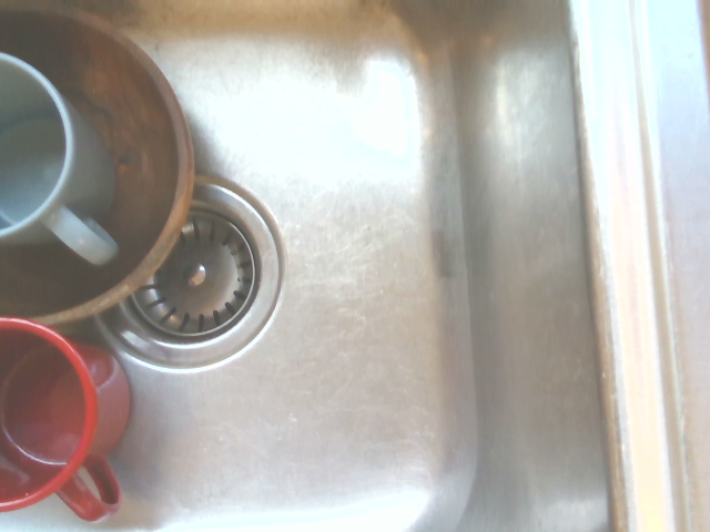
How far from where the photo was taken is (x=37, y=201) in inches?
16.01

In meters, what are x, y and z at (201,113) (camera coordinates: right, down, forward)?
(-0.100, -0.095, 0.437)

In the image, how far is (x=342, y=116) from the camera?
43.8cm

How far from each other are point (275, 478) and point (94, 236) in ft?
0.601

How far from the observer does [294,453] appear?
0.421 m

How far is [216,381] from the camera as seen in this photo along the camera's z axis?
0.424 metres

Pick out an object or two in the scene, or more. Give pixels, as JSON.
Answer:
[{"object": "sink floor", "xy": [355, 222]}, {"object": "brown bowl", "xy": [145, 133]}]

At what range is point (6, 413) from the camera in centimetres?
40.2

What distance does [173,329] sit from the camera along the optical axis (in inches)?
16.89

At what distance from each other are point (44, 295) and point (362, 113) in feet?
0.737

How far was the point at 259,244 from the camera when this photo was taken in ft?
1.416

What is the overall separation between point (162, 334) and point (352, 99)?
194 mm

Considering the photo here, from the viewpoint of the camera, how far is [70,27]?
0.378 metres

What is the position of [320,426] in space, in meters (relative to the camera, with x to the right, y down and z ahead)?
(-0.023, 0.105, 0.422)
